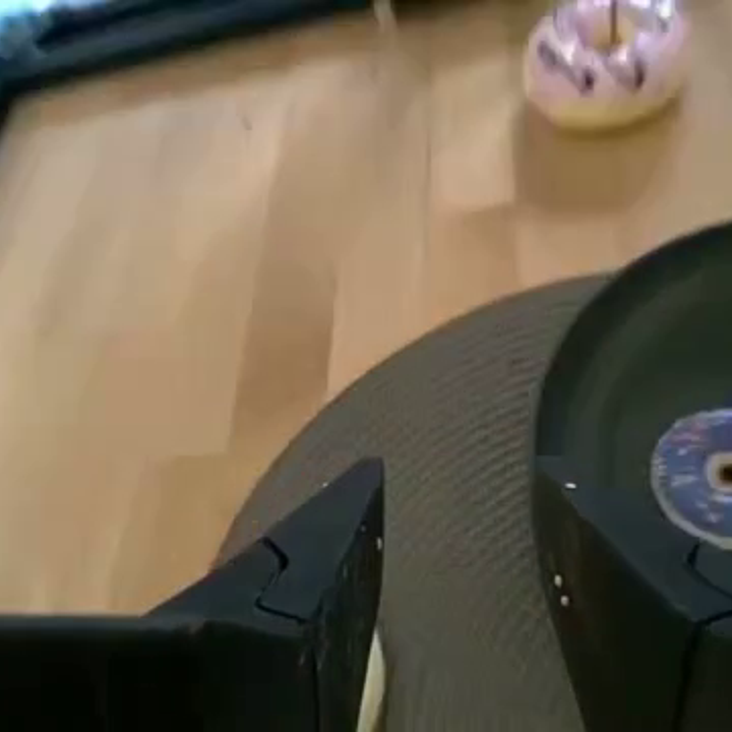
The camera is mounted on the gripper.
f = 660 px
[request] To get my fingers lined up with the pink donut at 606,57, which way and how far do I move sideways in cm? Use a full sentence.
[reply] The side-to-side move that centers the gripper on the pink donut at 606,57 is 8.7 cm to the right.
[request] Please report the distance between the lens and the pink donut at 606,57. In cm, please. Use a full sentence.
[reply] From where the picture was taken, the pink donut at 606,57 is about 31.8 cm away.
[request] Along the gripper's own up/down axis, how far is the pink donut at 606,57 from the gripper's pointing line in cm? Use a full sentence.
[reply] The tool-frame vertical offset from the gripper line to the pink donut at 606,57 comes out to 9.1 cm up.
